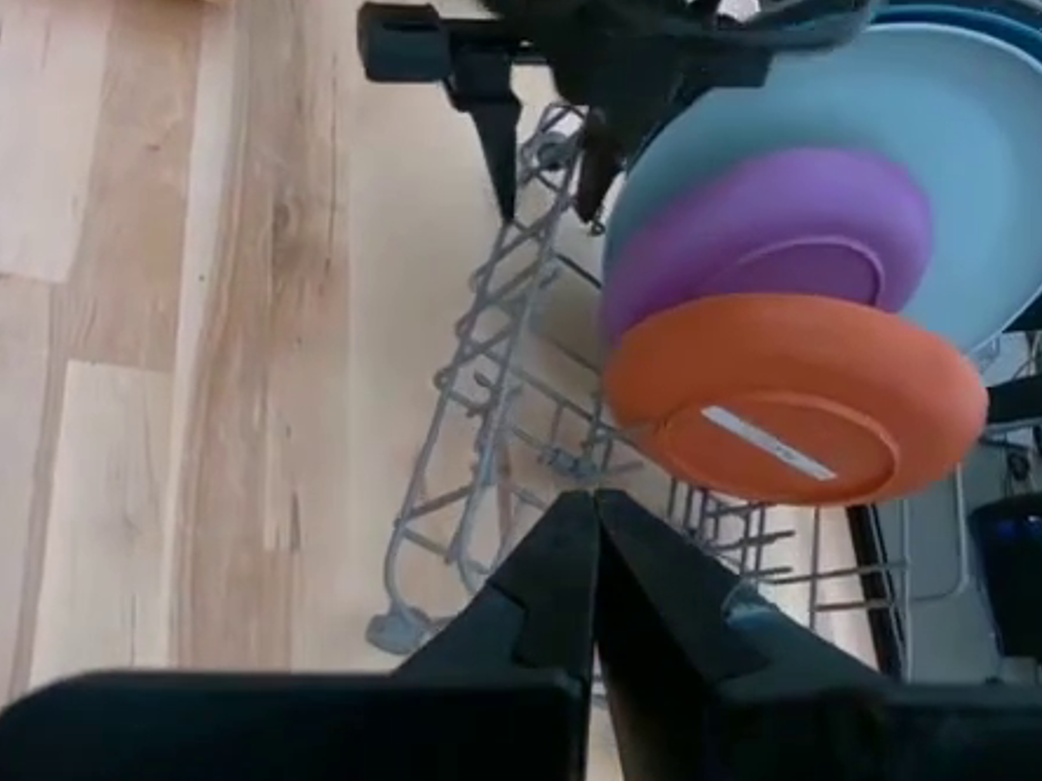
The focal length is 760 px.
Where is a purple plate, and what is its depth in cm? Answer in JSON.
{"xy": [808, 223], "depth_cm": 33.5}
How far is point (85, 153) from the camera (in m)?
0.356
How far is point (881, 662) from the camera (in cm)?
61.4
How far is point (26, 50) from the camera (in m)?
0.354
